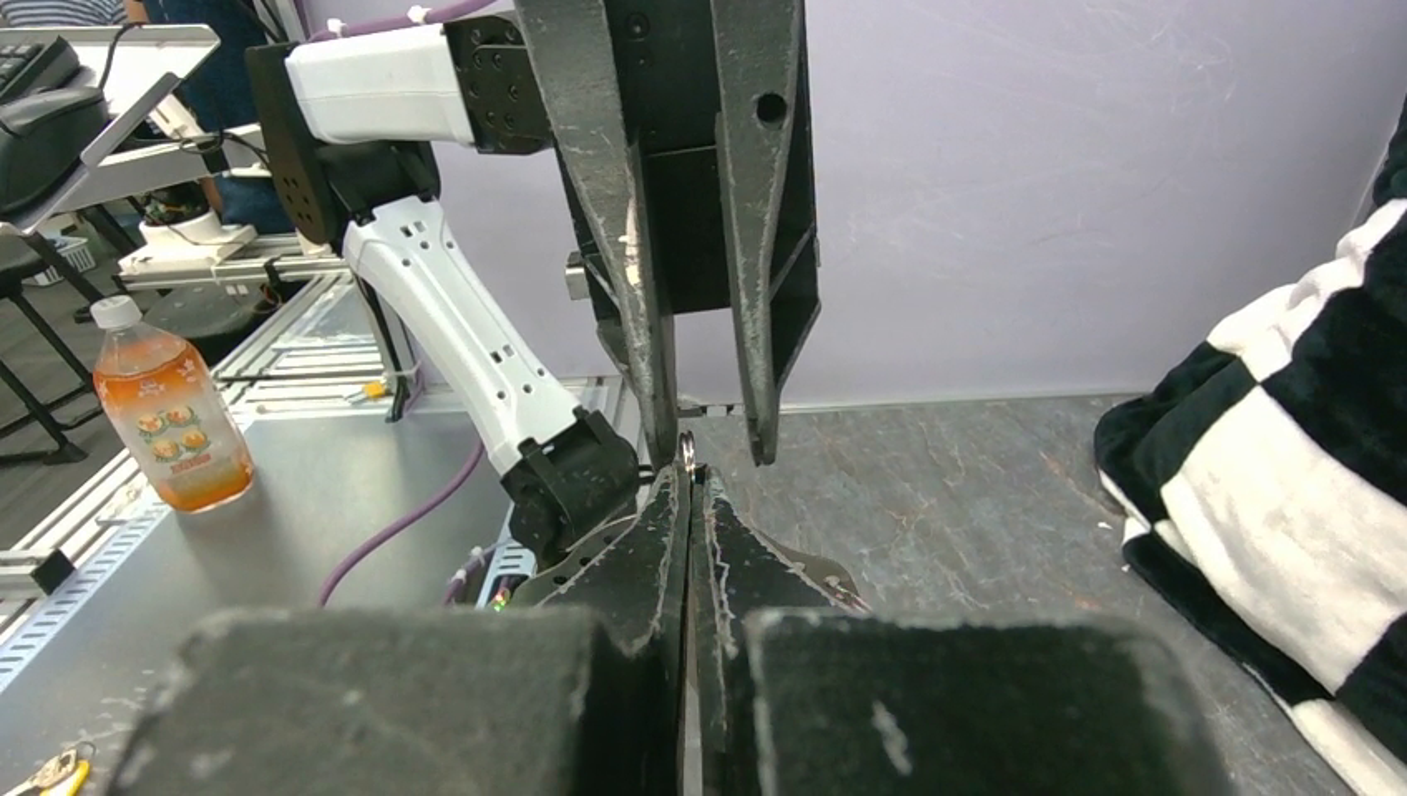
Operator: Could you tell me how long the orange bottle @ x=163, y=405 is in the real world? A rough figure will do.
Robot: 20 cm.
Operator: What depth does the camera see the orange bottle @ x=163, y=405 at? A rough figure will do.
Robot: 61 cm.
